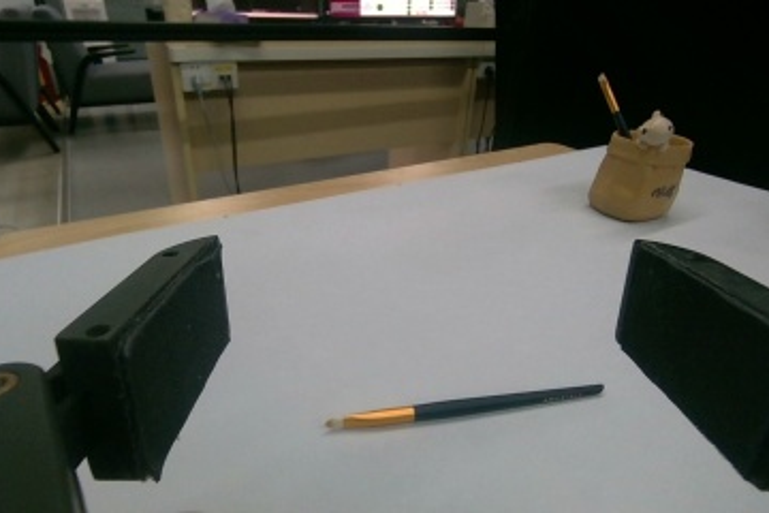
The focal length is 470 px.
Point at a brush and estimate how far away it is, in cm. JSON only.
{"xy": [464, 407], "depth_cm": 23.9}
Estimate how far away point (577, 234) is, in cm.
43.7
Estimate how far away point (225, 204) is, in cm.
52.0
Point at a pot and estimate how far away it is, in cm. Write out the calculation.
Location: (639, 172)
Opposite edges: (604, 161), (678, 188)
Apparent span = √((678 - 604)² + (188 - 161)²) = 79 px
True span ≈ 7.6 cm
Depth = focal length × true span / apparent span = 470 × 7.6 / 79 = 45.2 cm
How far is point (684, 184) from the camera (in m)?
0.57
